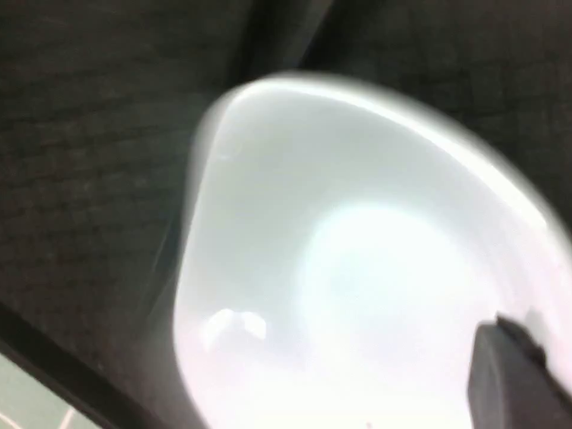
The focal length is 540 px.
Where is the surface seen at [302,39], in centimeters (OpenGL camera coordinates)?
(0.5, 5.0, -15.5)

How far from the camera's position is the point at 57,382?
0.233m

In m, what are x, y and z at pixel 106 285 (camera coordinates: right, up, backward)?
(-0.070, -0.028, -0.217)

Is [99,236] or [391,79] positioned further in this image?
[99,236]

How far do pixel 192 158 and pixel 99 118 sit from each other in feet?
0.116

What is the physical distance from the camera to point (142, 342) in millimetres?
221

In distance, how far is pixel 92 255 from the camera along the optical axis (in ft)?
0.703

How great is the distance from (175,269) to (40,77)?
8.0 cm

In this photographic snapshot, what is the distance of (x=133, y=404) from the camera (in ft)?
0.768

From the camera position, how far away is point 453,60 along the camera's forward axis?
0.472ft

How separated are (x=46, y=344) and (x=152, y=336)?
54mm

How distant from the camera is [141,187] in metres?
0.195

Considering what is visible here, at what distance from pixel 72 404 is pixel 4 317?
48 millimetres

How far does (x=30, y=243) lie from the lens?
22.2cm

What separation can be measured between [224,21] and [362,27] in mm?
41

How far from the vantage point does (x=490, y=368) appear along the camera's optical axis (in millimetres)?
91

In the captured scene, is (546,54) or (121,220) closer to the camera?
(546,54)

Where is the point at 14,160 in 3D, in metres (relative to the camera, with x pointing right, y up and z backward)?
(-0.101, 0.020, -0.210)

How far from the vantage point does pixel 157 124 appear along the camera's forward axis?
183 mm

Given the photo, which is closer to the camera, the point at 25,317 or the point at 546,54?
the point at 546,54

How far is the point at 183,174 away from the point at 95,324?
0.272ft
